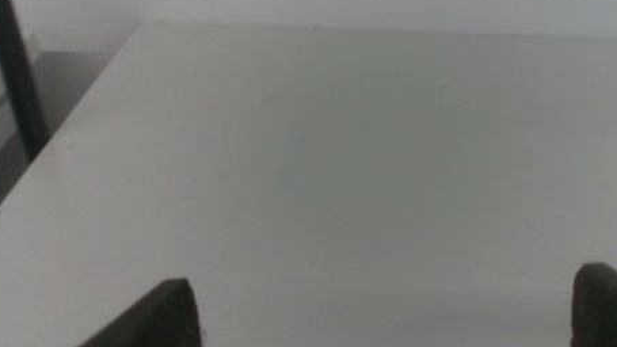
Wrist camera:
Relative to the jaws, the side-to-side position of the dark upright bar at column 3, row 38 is 23.8 cm left.
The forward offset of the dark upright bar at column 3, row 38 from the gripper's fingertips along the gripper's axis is 29.6 cm.
